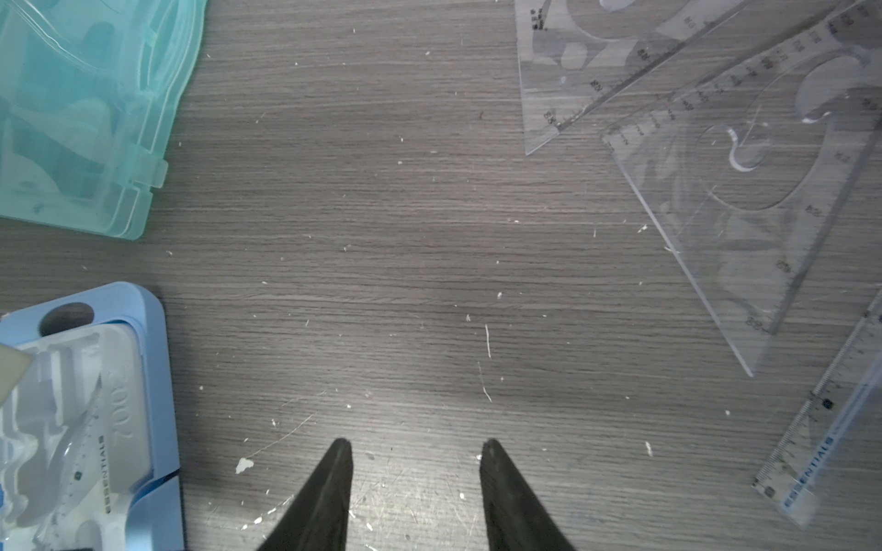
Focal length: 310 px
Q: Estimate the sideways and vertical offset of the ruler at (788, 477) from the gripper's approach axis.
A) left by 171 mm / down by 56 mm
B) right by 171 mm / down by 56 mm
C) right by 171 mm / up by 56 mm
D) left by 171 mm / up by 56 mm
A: B
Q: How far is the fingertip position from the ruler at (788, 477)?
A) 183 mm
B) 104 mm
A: A
